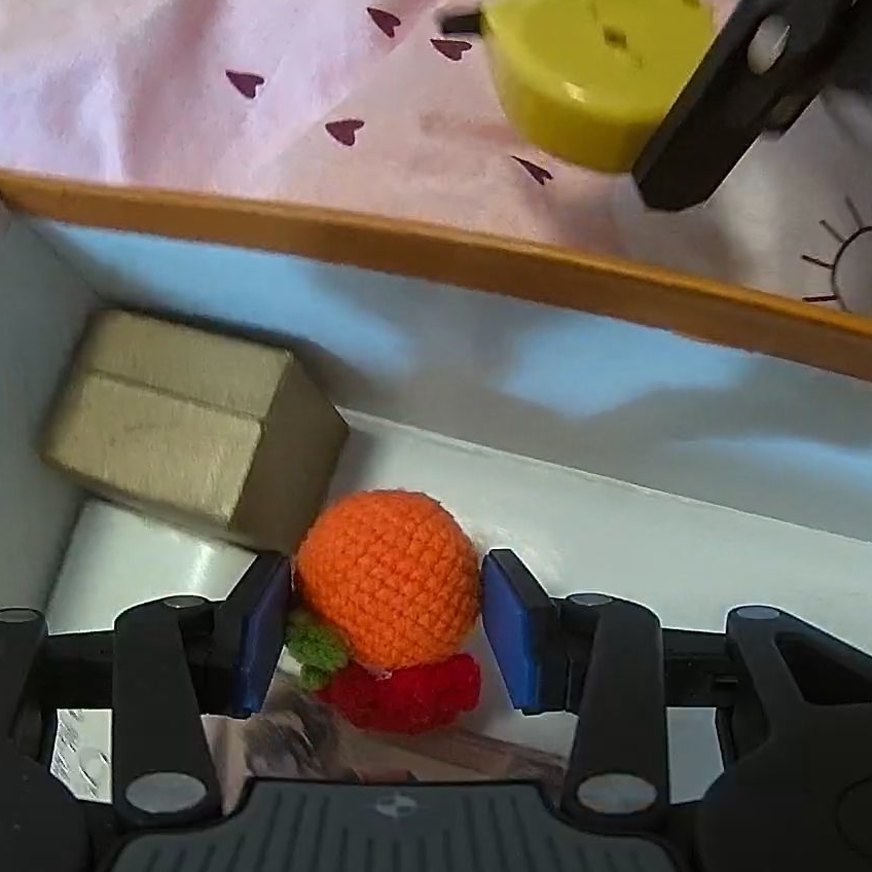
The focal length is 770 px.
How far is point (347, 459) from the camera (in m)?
0.217
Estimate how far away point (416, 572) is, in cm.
13.6
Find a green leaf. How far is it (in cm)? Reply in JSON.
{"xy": [316, 645], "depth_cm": 13.7}
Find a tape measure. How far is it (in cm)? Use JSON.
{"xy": [596, 71], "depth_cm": 15.4}
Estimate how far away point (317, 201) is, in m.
0.241
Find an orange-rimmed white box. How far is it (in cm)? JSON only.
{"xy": [494, 260], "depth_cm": 12.1}
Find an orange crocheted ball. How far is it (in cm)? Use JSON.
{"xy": [388, 575], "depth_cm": 13.6}
